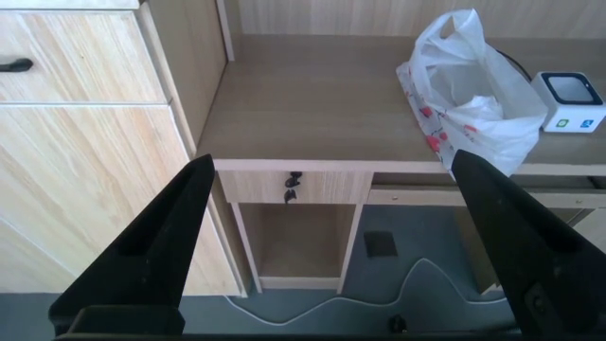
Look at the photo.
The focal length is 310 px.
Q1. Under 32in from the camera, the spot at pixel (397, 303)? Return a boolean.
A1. false

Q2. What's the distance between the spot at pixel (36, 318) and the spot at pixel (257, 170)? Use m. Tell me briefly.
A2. The estimated distance from the spot at pixel (257, 170) to the spot at pixel (36, 318) is 0.983m.

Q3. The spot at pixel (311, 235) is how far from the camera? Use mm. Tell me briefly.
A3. The spot at pixel (311, 235) has a depth from the camera of 1069mm.

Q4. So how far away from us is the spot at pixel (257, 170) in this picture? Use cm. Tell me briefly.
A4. Seen from the camera, the spot at pixel (257, 170) lies at a depth of 55.9cm.

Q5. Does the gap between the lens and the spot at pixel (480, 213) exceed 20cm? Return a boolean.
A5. false

